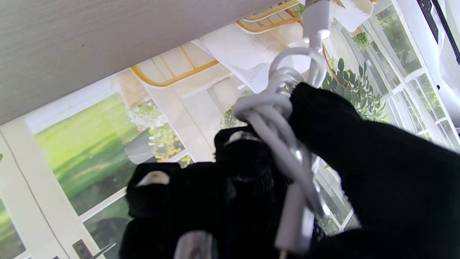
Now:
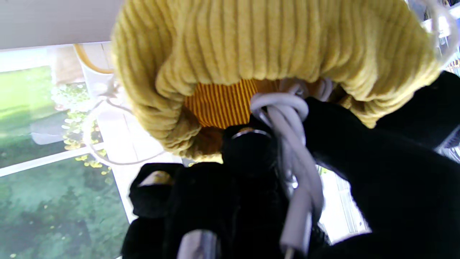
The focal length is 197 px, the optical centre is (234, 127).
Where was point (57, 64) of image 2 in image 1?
[123, 89]
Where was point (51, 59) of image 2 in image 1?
[117, 86]
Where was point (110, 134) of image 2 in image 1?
[187, 140]
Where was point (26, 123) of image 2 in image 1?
[120, 149]
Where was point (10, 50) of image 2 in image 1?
[85, 89]
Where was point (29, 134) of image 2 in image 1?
[127, 157]
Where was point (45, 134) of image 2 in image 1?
[138, 154]
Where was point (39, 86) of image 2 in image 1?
[118, 114]
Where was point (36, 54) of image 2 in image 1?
[104, 85]
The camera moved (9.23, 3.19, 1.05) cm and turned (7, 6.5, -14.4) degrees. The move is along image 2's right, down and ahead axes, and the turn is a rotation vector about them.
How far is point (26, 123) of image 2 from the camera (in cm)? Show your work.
In image 1: (120, 149)
Lens distortion: too large to triangulate
Depth: about 33.4 cm
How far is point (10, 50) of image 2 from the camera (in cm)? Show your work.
In image 1: (85, 89)
Lens distortion: too large to triangulate
Depth: about 33.6 cm
